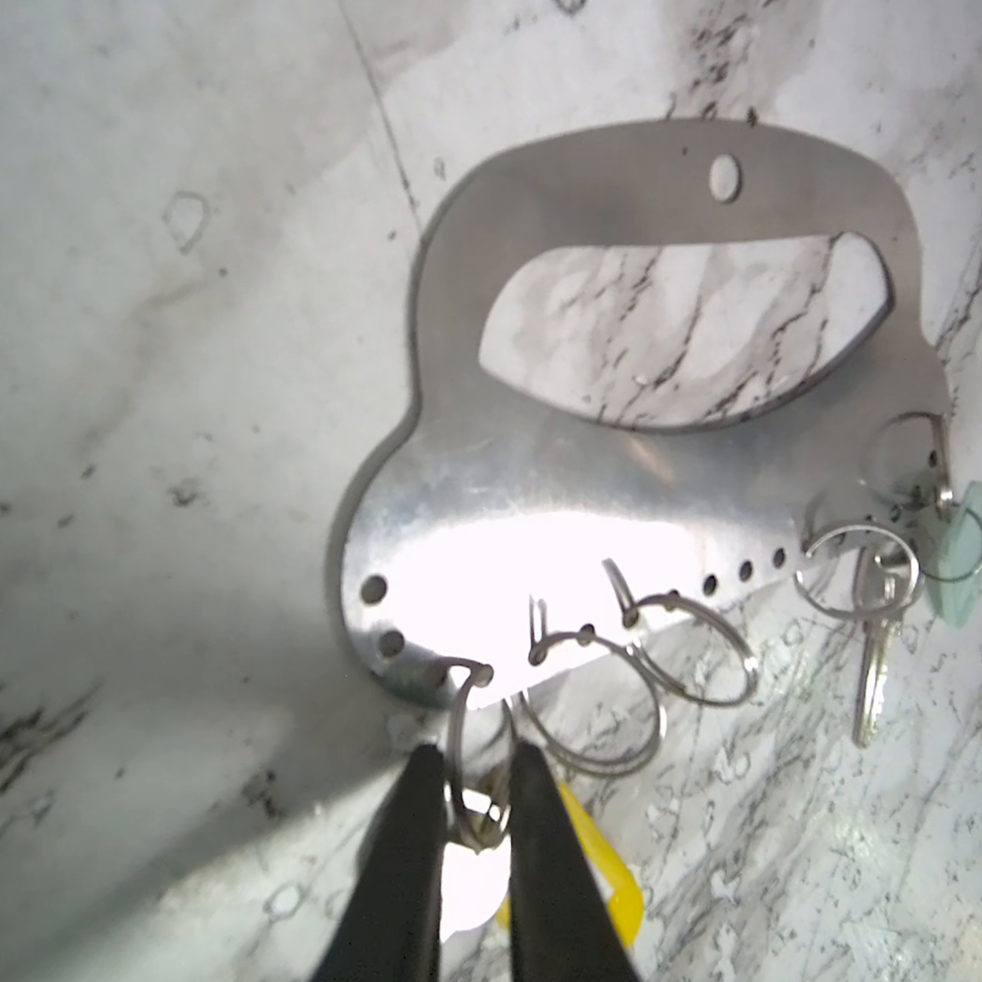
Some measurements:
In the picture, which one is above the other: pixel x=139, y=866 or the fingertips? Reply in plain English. The fingertips appear above pixel x=139, y=866 in the picture.
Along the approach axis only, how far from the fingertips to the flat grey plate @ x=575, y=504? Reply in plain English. In the gripper's forward direction, the gap from the tips to the flat grey plate @ x=575, y=504 measures 1.2 inches.
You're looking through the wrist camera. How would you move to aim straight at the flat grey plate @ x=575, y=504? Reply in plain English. The planar move that aligns the end effector with the flat grey plate @ x=575, y=504 is 0.7 inches right and 0.9 inches up.
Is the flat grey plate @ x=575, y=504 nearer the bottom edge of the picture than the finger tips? No.
